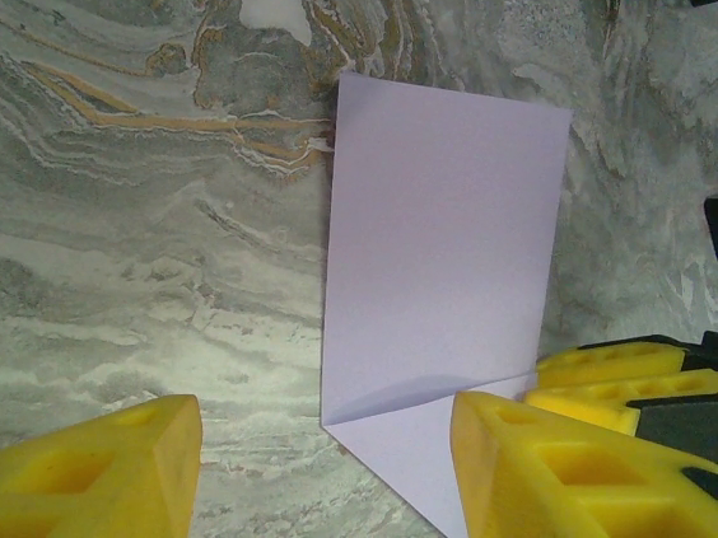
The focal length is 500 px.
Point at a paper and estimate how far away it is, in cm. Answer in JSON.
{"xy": [447, 178], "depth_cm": 17.2}
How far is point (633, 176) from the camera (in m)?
0.272
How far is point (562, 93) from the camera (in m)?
0.217
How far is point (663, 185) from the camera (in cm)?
30.2
